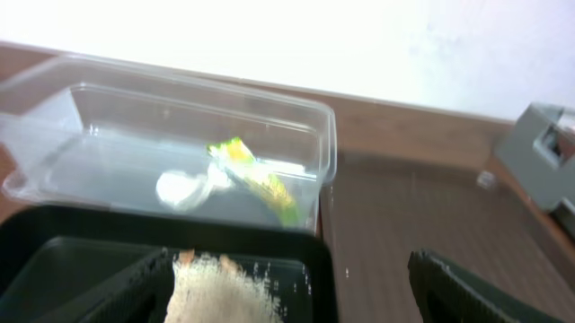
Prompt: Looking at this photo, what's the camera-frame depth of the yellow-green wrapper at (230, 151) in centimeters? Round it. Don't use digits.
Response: thirty-five centimetres

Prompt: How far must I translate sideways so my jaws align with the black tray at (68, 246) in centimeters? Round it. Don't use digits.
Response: twenty centimetres left

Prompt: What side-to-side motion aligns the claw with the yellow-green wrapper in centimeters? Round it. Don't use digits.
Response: seven centimetres left

